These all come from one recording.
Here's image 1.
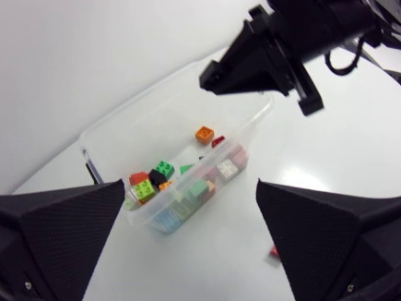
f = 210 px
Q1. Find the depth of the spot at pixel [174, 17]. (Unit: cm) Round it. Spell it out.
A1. Fifty-six centimetres

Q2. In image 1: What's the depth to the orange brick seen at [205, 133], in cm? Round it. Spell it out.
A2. Forty-eight centimetres

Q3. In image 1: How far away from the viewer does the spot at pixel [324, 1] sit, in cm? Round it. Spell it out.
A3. Fourteen centimetres

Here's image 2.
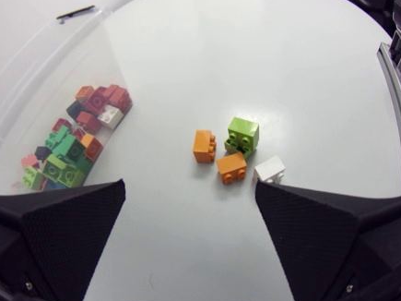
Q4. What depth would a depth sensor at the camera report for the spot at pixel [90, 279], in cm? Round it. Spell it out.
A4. Six centimetres

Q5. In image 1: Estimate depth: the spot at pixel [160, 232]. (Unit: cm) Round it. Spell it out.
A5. Thirty-eight centimetres

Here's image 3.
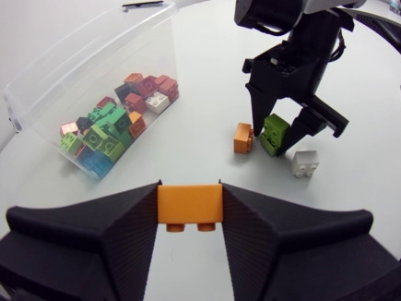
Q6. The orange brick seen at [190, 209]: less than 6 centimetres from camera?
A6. No

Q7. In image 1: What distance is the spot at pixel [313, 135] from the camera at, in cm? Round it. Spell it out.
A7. Forty-seven centimetres

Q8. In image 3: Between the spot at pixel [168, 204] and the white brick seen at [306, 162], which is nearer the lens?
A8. The spot at pixel [168, 204]

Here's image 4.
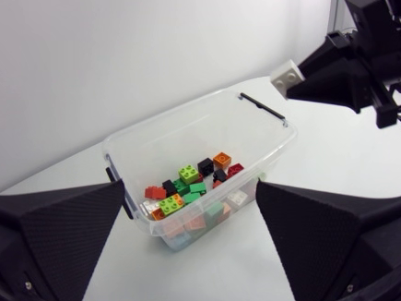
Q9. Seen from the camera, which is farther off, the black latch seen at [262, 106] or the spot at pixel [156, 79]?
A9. The spot at pixel [156, 79]

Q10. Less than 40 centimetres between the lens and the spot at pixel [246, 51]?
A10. No

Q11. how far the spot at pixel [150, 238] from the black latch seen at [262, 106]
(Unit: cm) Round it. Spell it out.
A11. Thirty-three centimetres

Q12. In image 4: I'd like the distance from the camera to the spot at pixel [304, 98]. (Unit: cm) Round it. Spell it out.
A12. Nineteen centimetres

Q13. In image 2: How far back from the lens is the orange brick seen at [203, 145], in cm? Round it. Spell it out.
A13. Twenty-five centimetres

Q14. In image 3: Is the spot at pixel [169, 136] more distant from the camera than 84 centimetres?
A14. No

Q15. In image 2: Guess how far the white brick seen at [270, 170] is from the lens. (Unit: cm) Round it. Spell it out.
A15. Twenty-two centimetres

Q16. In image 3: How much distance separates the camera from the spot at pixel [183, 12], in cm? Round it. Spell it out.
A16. Seventy-one centimetres

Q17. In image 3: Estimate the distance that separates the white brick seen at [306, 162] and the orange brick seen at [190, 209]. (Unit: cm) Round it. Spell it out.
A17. Twenty centimetres

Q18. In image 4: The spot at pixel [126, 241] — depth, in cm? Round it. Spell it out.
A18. Thirty-seven centimetres

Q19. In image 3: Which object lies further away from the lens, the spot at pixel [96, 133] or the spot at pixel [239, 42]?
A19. The spot at pixel [239, 42]

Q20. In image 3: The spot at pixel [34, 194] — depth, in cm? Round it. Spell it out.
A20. Thirty-one centimetres

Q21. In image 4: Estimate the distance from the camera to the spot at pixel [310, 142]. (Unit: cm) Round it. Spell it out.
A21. Fifty-five centimetres

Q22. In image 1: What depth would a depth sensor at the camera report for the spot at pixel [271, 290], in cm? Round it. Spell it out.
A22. Twenty-nine centimetres

